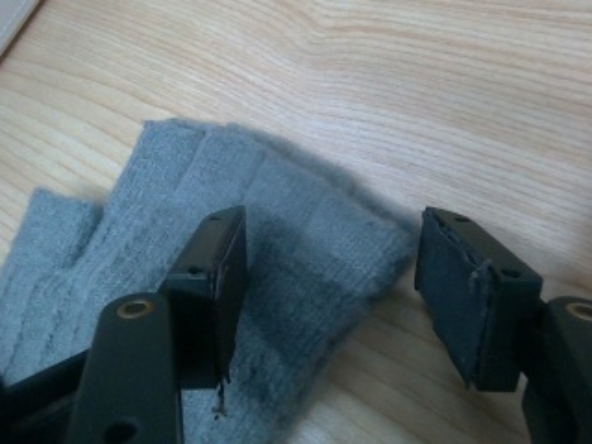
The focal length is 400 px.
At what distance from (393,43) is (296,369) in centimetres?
10.7

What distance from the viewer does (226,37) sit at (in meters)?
0.155

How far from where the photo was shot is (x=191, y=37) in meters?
0.160

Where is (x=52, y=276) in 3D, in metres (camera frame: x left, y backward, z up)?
(0.072, -0.117, -0.016)

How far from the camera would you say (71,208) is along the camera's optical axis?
0.123m

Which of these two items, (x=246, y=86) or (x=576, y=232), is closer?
(x=576, y=232)

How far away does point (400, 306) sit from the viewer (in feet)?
0.357

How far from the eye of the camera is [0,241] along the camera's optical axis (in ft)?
0.513

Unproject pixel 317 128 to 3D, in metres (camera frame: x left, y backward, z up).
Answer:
(-0.007, -0.132, 0.031)

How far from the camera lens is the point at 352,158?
12.5 cm

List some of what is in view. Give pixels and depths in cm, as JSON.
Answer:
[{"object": "grey knit fingerless glove", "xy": [158, 215], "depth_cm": 11.5}]

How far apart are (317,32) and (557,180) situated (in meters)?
0.092

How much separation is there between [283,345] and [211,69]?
110 millimetres

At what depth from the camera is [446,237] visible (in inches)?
3.14

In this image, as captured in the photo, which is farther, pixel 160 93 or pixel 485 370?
pixel 160 93

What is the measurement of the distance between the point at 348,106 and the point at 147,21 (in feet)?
0.336

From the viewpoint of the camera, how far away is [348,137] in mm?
128

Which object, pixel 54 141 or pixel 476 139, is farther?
pixel 54 141
